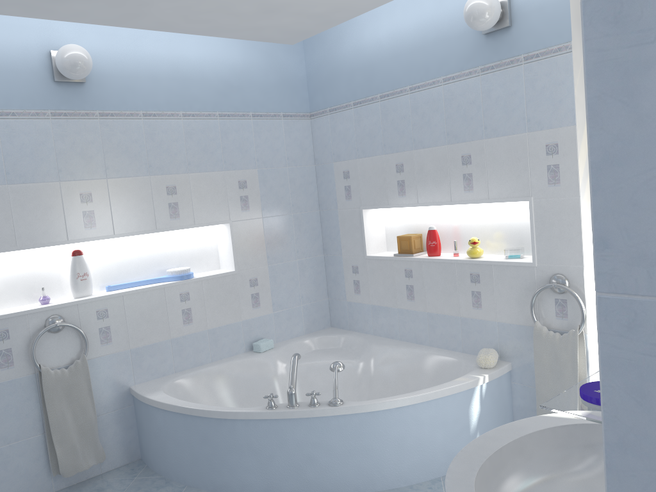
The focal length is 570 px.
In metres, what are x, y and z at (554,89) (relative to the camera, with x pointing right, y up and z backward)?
(1.08, 0.75, -2.71)

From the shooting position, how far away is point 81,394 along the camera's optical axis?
10.2ft

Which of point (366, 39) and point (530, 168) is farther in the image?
point (366, 39)

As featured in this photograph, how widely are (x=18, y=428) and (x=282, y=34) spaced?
259 cm

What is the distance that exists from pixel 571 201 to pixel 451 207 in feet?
2.92

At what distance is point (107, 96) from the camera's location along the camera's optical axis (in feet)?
10.6

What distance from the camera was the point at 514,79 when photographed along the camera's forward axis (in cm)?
286

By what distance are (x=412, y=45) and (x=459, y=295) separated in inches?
58.4

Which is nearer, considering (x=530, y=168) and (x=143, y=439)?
(x=530, y=168)

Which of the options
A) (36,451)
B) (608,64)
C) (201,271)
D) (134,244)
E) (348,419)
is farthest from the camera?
(201,271)

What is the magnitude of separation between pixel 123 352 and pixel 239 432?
96 centimetres

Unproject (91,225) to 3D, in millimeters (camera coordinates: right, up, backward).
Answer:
(-1324, 113, -3187)

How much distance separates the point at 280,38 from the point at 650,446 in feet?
10.4

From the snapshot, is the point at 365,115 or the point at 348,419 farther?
the point at 365,115

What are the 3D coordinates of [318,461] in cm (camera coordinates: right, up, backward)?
(-5, -105, -275)

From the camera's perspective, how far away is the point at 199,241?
12.5 feet

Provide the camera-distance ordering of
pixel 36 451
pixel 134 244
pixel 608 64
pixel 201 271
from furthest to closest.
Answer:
1. pixel 201 271
2. pixel 134 244
3. pixel 36 451
4. pixel 608 64

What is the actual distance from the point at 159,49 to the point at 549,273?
2569 millimetres

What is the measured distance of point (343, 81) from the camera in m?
3.82

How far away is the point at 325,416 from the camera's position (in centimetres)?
273

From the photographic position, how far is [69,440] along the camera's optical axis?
10.0 ft

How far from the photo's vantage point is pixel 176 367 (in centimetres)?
352

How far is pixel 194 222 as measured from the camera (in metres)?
3.58
